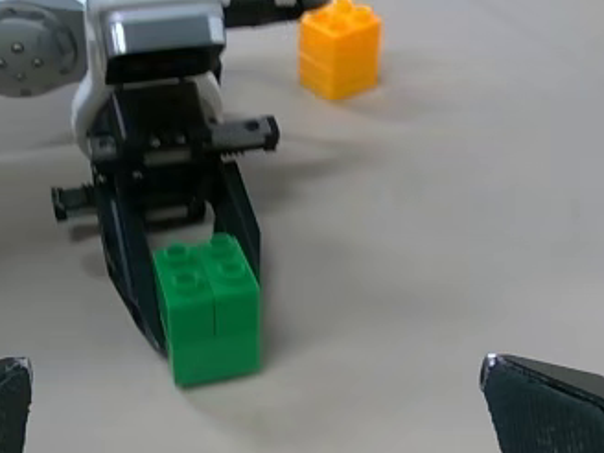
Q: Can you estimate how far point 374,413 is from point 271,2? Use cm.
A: 16.2 cm
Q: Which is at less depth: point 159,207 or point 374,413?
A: point 374,413
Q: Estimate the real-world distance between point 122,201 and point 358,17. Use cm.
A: 17.1 cm
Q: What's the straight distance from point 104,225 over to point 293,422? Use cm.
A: 11.1 cm
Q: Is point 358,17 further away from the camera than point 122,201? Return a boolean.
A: true
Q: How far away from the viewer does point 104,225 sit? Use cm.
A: 28.6 cm
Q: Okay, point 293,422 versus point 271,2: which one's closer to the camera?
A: point 293,422
